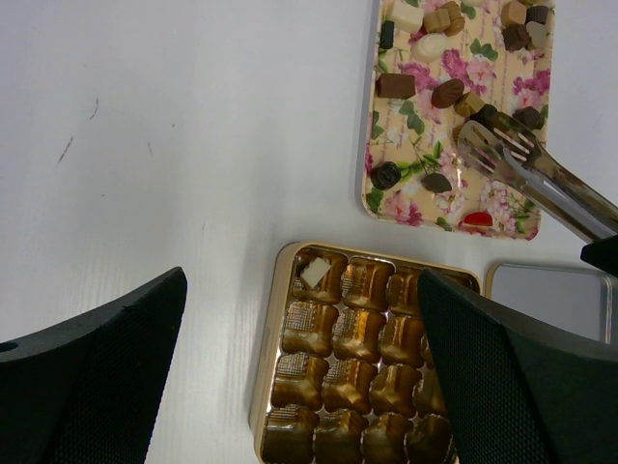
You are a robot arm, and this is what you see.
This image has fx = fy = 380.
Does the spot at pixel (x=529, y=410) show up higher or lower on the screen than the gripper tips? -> Lower
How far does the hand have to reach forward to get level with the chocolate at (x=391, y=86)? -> 263 mm
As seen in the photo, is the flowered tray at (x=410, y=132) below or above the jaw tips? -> Above
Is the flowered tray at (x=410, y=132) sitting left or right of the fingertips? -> Right
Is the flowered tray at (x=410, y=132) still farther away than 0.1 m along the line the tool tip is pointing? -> Yep
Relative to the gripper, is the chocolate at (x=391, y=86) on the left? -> Nope
